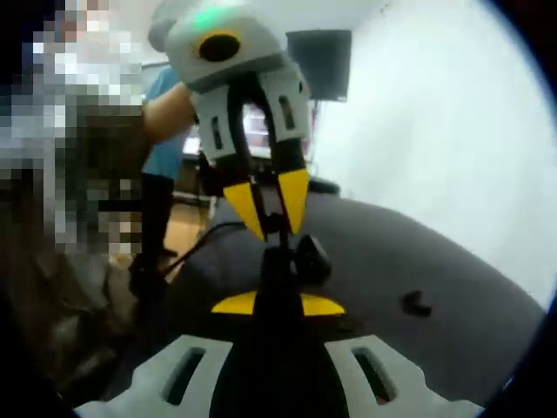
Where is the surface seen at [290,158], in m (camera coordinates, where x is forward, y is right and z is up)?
(0.122, 0.008, 0.035)

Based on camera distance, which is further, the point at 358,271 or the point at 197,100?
the point at 358,271

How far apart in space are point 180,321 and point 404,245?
0.376 metres

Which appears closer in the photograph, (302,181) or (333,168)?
(302,181)

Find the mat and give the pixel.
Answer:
(452, 261)

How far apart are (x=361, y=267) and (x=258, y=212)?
0.475ft

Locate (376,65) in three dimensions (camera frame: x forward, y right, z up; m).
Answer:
(0.802, 0.637, 0.944)

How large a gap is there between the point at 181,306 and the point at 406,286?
0.725 ft

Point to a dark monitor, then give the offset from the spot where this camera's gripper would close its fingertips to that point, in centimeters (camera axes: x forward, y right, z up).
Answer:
(318, 62), offset (41.7, 14.6, 64.0)

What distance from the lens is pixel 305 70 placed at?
1.920 feet

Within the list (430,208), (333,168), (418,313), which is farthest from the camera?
(333,168)

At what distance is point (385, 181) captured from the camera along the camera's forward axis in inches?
33.64

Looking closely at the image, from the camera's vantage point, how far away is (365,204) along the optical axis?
0.701m

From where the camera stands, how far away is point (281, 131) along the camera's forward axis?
0.119 m

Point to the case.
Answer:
(312, 258)

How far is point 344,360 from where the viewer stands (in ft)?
0.148

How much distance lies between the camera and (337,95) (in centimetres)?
56.4

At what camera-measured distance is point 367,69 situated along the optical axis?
89.9 centimetres

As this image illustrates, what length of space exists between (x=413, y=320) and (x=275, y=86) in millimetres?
221

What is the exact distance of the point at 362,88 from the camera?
3.294 feet
